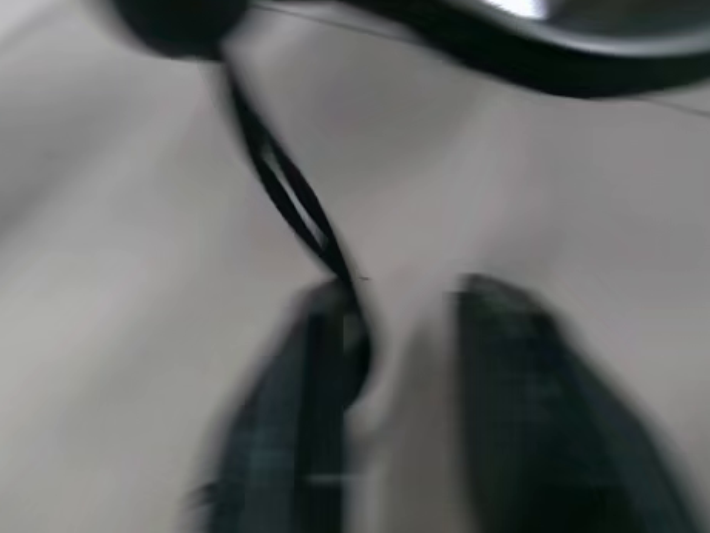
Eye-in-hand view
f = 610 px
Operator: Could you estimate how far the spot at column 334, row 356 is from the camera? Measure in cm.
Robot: Approx. 8.0 cm
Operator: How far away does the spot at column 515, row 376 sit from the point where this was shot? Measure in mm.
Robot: Approx. 73 mm
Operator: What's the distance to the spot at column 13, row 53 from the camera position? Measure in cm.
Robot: Approx. 22.3 cm
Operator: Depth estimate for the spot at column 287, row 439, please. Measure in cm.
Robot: Approx. 6.7 cm
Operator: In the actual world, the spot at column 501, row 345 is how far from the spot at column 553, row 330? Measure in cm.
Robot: Approx. 0.8 cm
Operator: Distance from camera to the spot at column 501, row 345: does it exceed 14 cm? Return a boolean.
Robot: False
